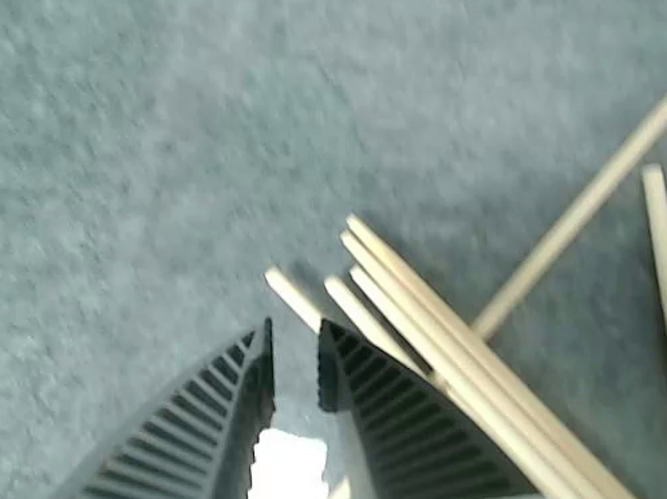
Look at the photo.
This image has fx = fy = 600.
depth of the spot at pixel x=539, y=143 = 19 centimeters
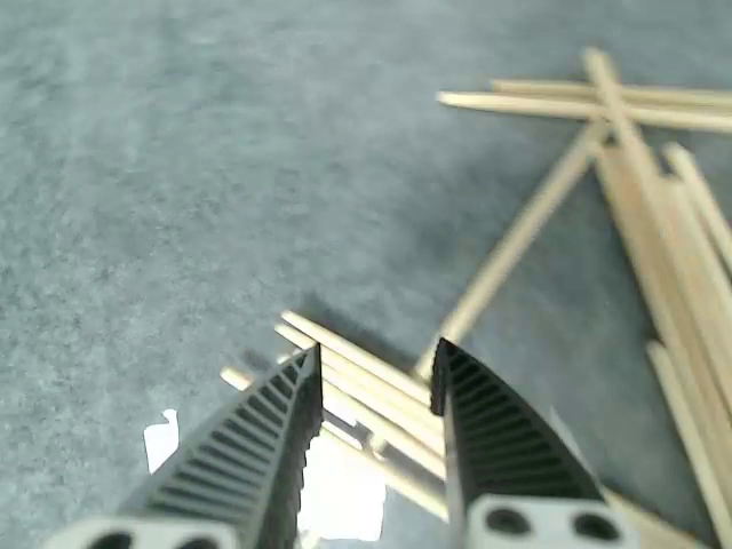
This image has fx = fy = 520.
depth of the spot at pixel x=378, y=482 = 19 centimeters
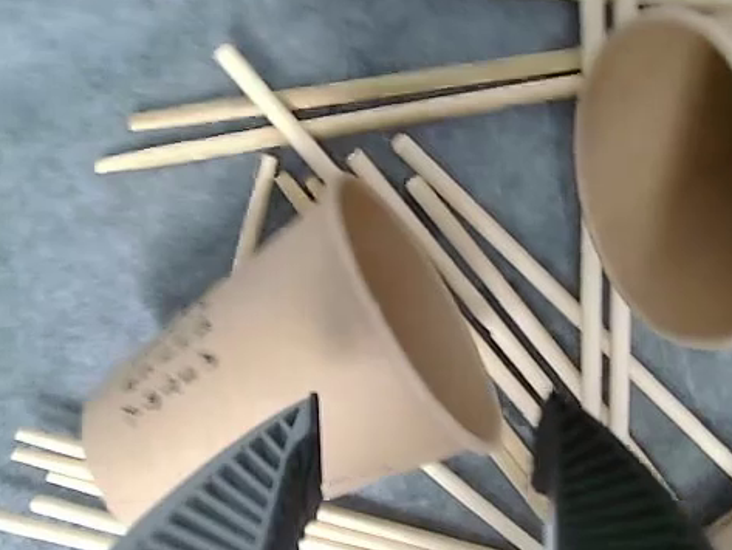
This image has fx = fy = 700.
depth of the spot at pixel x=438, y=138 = 20 centimeters
